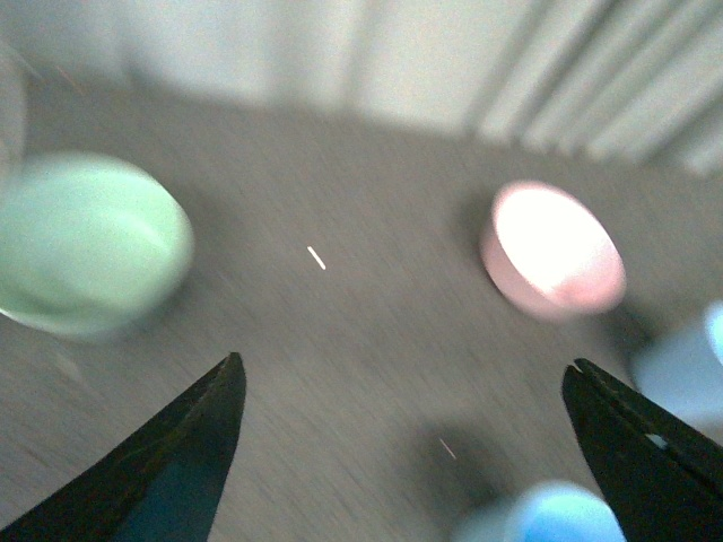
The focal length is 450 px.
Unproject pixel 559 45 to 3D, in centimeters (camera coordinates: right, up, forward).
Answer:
(19.3, 22.5, 43.3)

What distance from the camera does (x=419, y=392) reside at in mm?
328

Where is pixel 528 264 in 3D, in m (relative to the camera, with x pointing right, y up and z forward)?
(0.157, 0.012, 0.424)

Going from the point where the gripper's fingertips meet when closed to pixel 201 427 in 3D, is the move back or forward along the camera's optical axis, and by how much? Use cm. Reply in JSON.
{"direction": "back", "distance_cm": 2.4}

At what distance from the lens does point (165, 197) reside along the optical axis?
299 millimetres

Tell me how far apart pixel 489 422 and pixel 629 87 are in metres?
0.400

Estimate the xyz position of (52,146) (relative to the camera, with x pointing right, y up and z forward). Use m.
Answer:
(-0.240, 0.102, 0.347)

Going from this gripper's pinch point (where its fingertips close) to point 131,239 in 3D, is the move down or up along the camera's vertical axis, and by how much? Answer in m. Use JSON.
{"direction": "up", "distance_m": 0.048}

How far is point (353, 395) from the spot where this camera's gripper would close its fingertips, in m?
0.221

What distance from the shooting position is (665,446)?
0.071 m

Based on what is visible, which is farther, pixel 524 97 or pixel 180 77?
pixel 524 97

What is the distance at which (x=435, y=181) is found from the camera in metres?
0.457

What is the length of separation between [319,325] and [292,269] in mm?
51

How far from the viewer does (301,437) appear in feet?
0.947

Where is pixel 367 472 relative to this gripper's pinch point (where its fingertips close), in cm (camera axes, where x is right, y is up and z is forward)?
(-0.5, -10.4, 18.7)

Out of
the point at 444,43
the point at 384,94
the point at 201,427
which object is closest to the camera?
the point at 201,427

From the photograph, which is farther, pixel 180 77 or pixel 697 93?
pixel 697 93

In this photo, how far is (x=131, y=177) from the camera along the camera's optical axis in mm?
306

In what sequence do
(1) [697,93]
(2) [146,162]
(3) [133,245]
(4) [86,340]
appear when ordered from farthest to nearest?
1. (1) [697,93]
2. (2) [146,162]
3. (3) [133,245]
4. (4) [86,340]

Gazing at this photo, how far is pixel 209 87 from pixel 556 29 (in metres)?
0.333

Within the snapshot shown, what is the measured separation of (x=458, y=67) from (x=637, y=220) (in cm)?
27.4

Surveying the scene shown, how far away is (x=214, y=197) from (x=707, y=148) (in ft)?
2.004

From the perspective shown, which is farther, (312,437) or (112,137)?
(112,137)

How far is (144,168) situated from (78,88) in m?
0.107

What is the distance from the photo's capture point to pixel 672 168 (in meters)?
0.602

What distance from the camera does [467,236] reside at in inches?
16.82

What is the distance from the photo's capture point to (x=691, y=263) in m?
0.499
